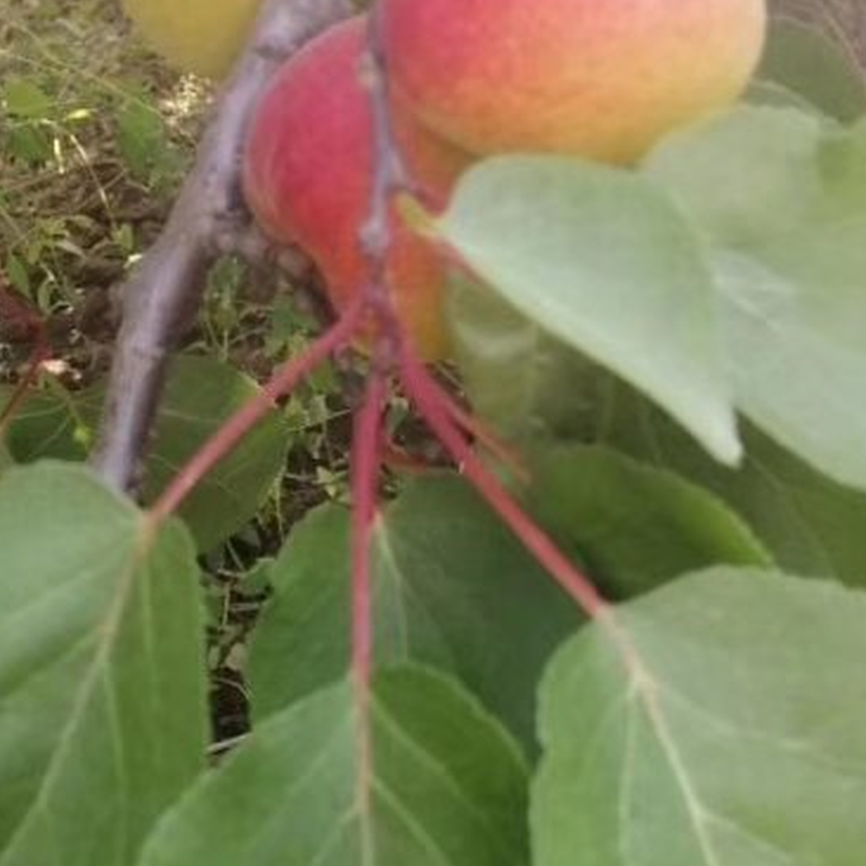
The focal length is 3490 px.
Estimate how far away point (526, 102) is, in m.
0.401
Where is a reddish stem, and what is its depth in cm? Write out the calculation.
Position in the image: (488, 483)
Endpoints: (403, 332), (595, 616)
Span in pixels = √((595 − 403)² + (616 − 332)²) = 343 px
True span ≈ 3.9 cm
Distance from the camera = focal length × true span ÷ span in pixels = 3490 × 3.9 ÷ 343 = 39.7 cm
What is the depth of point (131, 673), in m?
0.399
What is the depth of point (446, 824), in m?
0.384
